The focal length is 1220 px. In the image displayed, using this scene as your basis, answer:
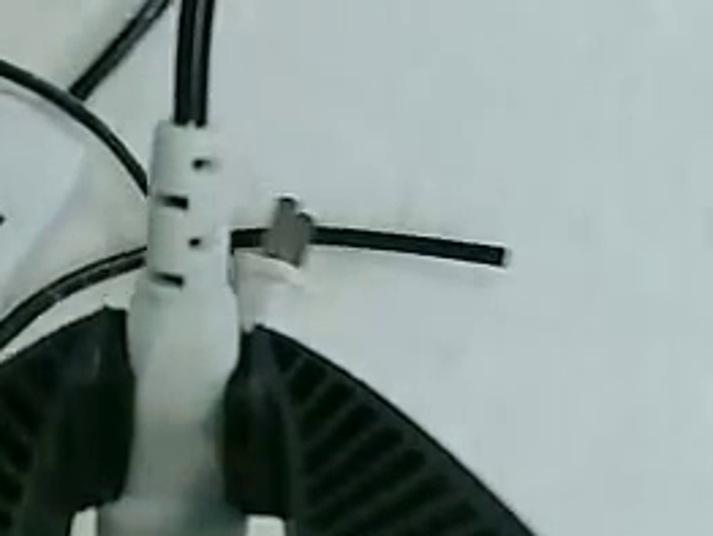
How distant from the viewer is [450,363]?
0.29 meters

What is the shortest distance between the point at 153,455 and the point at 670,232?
0.661 ft

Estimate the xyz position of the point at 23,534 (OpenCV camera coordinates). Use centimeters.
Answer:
(-2.8, 2.2, 10.2)

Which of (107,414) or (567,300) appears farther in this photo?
(567,300)

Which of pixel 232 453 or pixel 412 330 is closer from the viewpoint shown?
pixel 232 453

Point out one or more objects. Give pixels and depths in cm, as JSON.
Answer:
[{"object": "plug", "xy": [183, 246], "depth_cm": 12.9}]

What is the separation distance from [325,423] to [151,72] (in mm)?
195

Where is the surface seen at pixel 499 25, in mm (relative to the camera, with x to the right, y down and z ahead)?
(36, -61, 313)

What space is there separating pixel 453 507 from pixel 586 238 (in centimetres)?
20.5

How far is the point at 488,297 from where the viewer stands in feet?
0.97

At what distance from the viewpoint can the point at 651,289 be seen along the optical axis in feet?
0.99

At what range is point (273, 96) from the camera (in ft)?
0.99

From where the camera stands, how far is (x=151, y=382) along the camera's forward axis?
13.2 centimetres

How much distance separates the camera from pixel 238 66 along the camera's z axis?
30.2cm

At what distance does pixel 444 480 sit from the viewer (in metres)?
0.11

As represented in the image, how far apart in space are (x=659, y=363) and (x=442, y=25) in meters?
0.10

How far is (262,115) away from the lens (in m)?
0.30
